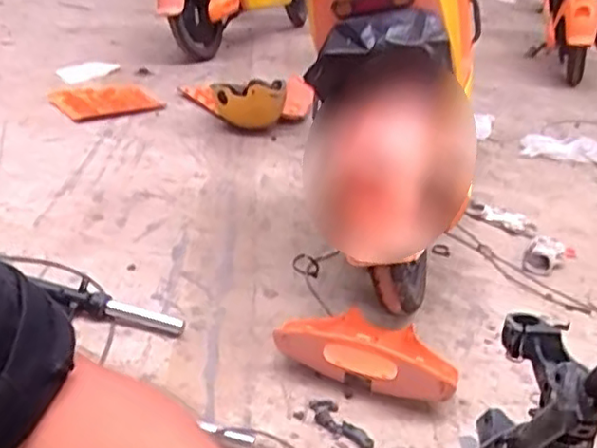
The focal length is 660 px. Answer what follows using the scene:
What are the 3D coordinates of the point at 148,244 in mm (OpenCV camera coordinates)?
(-318, 43, 1395)

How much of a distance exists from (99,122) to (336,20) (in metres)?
1.09

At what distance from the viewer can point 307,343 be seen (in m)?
1.04

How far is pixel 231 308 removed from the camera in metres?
1.20

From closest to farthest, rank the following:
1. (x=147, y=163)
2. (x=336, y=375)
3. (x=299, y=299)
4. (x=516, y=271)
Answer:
1. (x=336, y=375)
2. (x=299, y=299)
3. (x=516, y=271)
4. (x=147, y=163)

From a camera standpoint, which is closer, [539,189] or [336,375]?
[336,375]

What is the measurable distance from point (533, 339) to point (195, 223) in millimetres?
957

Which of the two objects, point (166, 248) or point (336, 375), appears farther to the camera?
point (166, 248)

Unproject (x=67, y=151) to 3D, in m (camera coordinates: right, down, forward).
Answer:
(-0.643, -0.202, 1.836)

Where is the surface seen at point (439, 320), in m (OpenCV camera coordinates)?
(0.268, 0.183, 1.248)

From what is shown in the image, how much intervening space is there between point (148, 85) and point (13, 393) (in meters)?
2.25

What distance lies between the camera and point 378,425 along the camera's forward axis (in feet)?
3.23

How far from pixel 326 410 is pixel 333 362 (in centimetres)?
7.4

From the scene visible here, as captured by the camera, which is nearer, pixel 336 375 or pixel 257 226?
pixel 336 375

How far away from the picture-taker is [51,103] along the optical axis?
2.09 m

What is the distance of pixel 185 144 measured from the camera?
1.91 m

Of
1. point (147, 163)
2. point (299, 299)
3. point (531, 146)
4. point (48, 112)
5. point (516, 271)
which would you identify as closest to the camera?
point (299, 299)

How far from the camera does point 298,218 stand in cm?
149.1

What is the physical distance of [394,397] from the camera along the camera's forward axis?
3.370 feet

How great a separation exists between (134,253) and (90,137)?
69.0cm

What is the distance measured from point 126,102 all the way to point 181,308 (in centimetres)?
116.6

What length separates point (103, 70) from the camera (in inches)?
94.61

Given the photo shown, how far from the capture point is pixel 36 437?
0.30 metres
